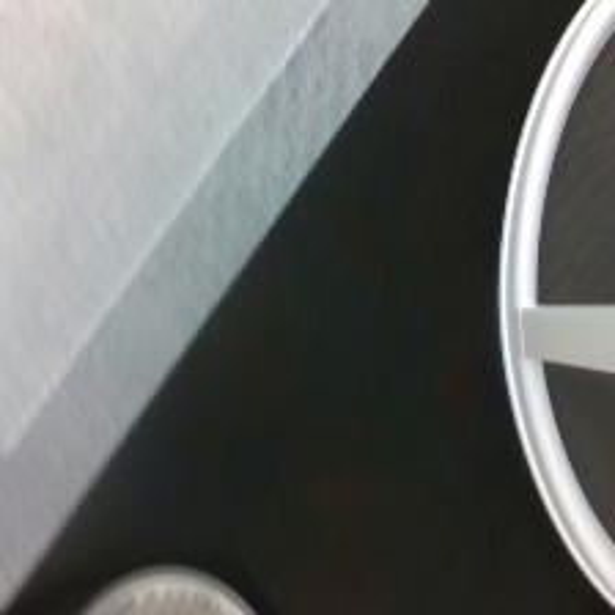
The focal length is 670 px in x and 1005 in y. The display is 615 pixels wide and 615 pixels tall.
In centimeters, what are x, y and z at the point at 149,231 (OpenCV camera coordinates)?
(-10.1, -3.0, 40.5)

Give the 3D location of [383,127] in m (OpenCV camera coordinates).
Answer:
(0.040, -0.074, 0.416)

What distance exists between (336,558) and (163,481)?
4.27 inches

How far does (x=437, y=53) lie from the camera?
0.420m

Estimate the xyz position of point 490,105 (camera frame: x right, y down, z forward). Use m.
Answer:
(0.107, -0.084, 0.421)

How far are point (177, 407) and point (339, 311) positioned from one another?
0.344ft

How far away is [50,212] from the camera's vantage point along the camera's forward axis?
401 millimetres

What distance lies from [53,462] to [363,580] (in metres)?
0.190

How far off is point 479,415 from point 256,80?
0.194 metres

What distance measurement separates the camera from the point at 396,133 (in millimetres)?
417

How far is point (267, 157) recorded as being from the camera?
16.18 inches

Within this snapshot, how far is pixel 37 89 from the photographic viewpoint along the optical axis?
40.0 cm

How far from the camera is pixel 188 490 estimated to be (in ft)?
1.324

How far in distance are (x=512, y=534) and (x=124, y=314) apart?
25.2 cm

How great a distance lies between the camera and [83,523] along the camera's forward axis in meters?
0.398

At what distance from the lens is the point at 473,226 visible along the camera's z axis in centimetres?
41.9

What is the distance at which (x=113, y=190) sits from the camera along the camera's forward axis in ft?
1.324

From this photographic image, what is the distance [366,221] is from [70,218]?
17.7 centimetres
